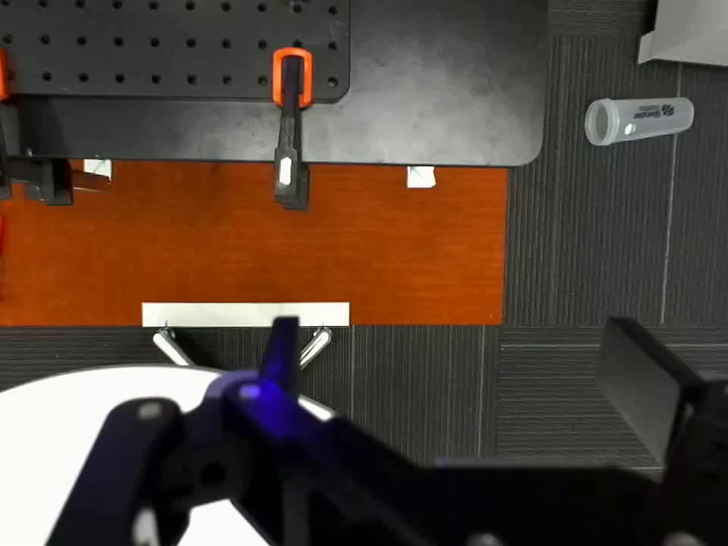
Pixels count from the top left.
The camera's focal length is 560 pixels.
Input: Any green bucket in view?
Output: no
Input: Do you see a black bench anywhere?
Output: yes
